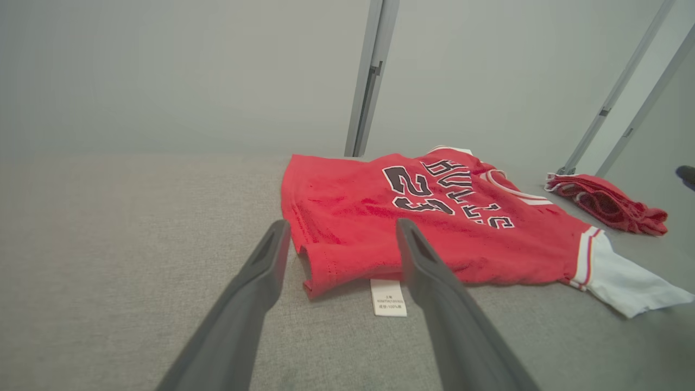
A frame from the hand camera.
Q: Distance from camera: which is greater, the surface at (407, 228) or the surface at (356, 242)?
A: the surface at (356, 242)
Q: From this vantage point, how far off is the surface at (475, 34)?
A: 28.1 inches
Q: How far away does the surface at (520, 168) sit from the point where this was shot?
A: 41.1 inches
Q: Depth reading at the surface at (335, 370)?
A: 6.5 inches
